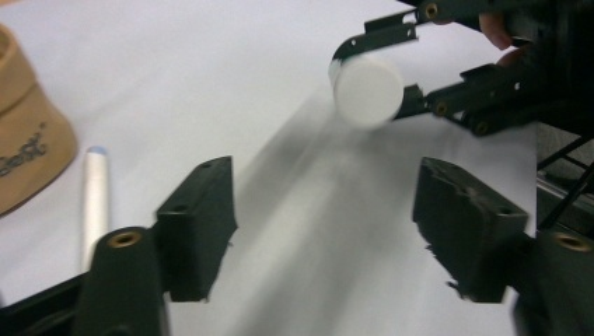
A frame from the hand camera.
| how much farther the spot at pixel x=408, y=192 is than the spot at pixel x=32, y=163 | 0.06 m |
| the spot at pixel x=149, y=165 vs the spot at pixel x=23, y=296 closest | The spot at pixel x=23, y=296 |
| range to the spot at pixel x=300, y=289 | 0.17 m |
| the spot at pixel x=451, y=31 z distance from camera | 0.40 m |
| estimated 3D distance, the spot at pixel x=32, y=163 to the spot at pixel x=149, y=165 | 0.06 m |
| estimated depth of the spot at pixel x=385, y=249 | 0.19 m |
